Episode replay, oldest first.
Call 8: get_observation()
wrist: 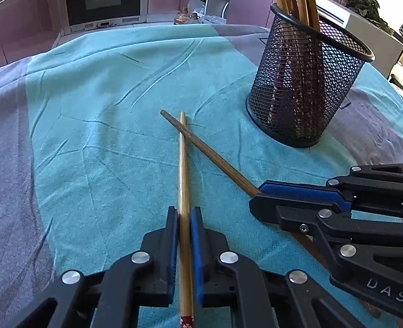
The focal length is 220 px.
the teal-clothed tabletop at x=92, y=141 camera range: 14 centimeters
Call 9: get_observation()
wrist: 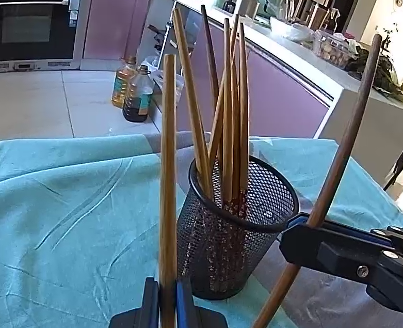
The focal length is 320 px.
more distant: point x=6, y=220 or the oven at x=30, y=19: the oven at x=30, y=19
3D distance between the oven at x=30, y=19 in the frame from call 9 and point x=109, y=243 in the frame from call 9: 221 centimeters
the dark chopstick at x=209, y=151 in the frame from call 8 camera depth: 15 centimeters
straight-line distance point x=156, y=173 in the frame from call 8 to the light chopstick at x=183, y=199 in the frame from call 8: 3 centimeters
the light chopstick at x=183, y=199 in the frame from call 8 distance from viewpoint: 13 centimeters
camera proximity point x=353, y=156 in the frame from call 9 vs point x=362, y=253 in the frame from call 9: point x=362, y=253 in the frame from call 9
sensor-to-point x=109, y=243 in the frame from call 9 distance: 26 centimeters
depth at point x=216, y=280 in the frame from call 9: 24 centimeters
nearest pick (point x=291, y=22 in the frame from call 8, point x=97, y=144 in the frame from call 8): point x=291, y=22 in the frame from call 8
